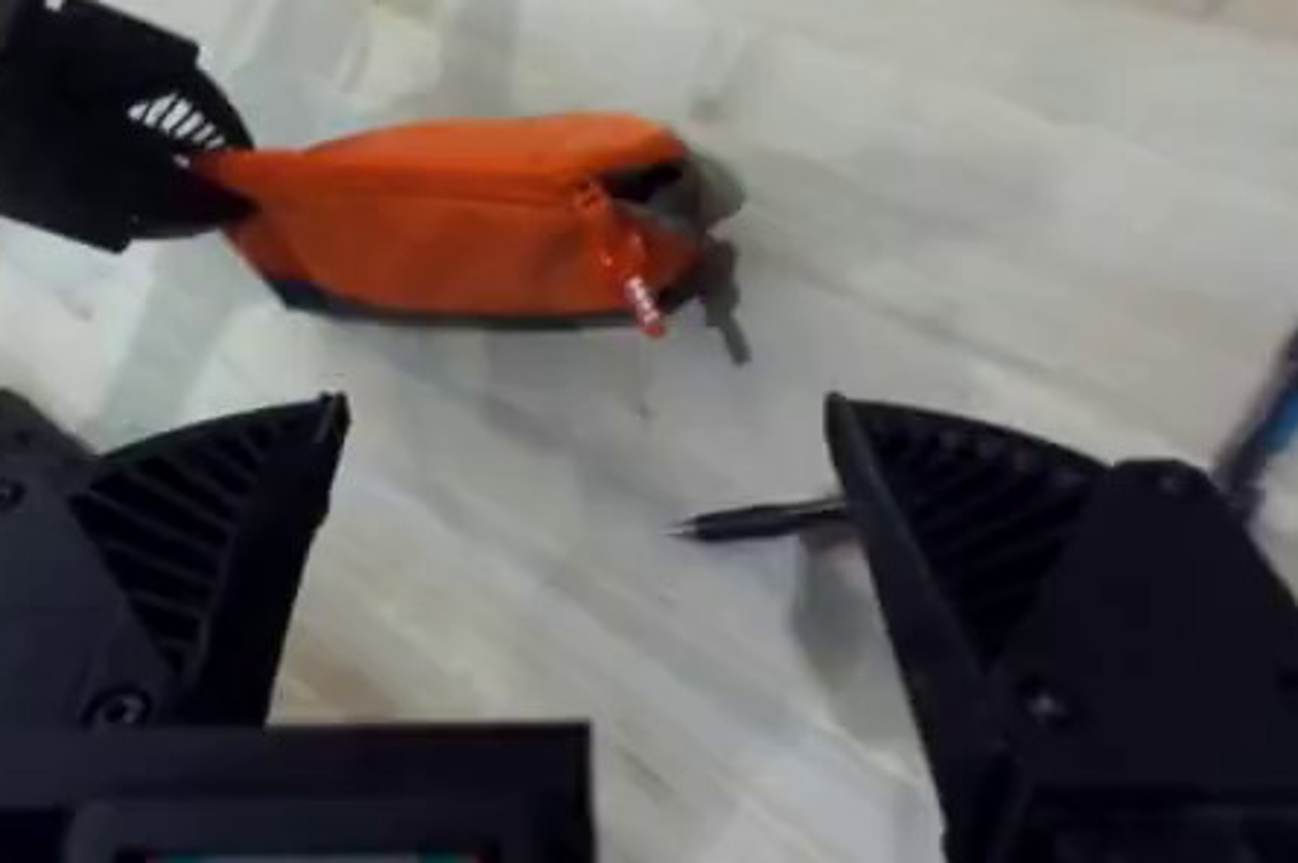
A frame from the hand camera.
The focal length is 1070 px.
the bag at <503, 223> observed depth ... 0.390 metres.
